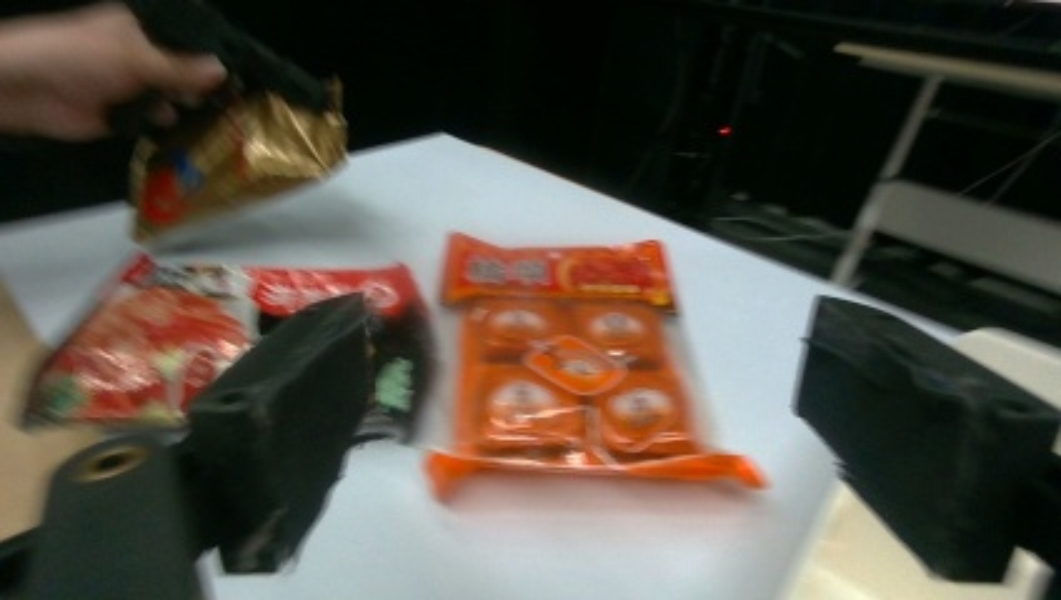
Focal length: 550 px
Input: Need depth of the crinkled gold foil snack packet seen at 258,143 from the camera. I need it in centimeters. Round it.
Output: About 41 cm.
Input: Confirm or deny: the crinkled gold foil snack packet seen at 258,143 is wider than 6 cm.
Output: Yep
